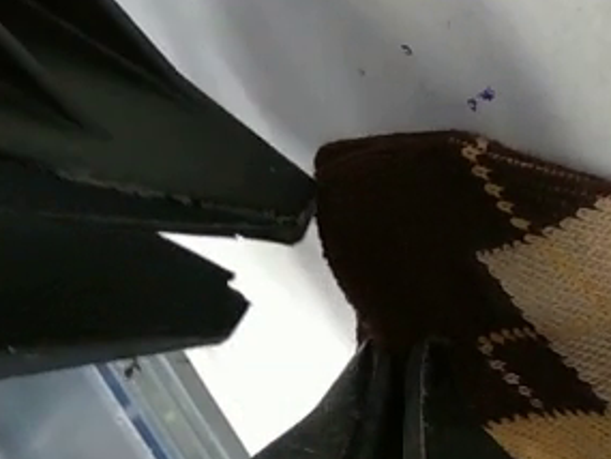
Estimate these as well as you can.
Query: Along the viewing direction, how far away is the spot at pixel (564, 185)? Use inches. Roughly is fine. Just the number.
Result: 5
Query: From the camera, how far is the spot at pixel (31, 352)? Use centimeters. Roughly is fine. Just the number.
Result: 13
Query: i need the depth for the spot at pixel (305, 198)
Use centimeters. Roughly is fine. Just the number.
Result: 13
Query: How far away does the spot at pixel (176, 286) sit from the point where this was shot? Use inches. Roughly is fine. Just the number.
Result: 6
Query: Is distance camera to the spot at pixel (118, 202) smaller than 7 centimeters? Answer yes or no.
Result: No.
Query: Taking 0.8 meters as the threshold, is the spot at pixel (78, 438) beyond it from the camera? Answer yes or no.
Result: No.
